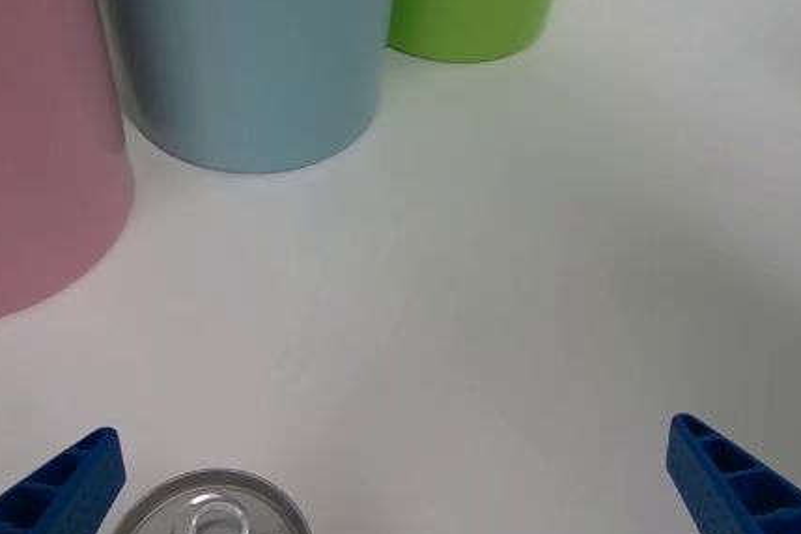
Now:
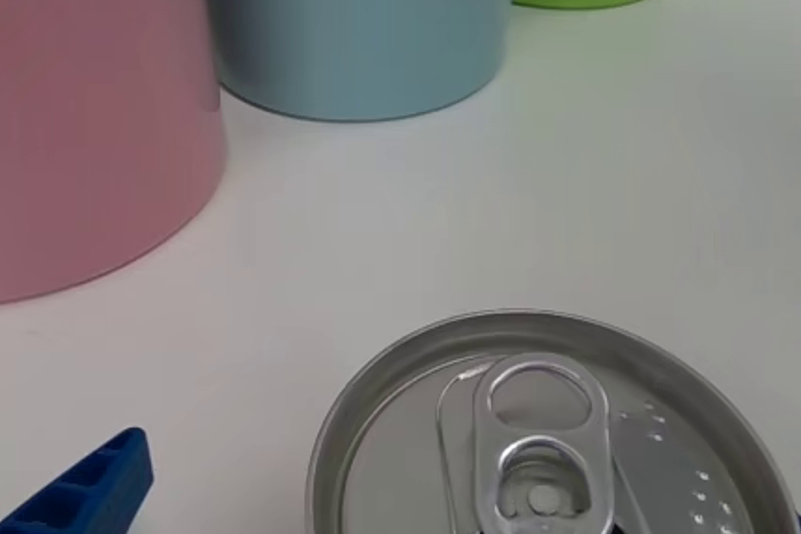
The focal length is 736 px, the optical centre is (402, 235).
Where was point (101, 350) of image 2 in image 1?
[27, 370]
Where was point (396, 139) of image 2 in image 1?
[274, 191]
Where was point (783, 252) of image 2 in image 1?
[537, 322]
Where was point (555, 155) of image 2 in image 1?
[395, 218]
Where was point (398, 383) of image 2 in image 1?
[157, 505]
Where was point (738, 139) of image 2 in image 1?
[541, 212]
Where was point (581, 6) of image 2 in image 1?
[457, 58]
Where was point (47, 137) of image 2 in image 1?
out of view
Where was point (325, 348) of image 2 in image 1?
[189, 379]
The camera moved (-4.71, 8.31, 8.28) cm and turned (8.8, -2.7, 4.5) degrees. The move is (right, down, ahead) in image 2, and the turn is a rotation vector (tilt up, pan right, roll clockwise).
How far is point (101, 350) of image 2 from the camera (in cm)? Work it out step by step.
In image 1: (27, 370)
Lens distortion: small
Corrected for the turn = (27, 370) rotated by (-8.8, 2.7, -4.5) degrees = (71, 515)
Shift in y = 515 - 350 = 165 px
Pixels from centre = 515 - 235 = 280 px
Depth = (focal length × move down - pixels from centre × move ahead) / shift = (736 × 8.31 - 280 × 8.28) / 165 = (6116.16 - 2318.4) / 165 = 3797.76 / 165 = 23.0 cm
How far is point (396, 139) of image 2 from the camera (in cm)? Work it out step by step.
In image 1: (274, 191)
Lens distortion: small
Corrected for the turn = (274, 191) rotated by (-8.8, 2.7, -4.5) degrees = (311, 313)
Shift in y = 313 - 139 = 174 px
Pixels from centre = 313 - 235 = 78 px
Depth = (focal length × move down - pixels from centre × move ahead) / shift = (736 × 8.31 - 78 × 8.28) / 174 = (6116.16 - 645.84) / 174 = 5470.32 / 174 = 31.4 cm
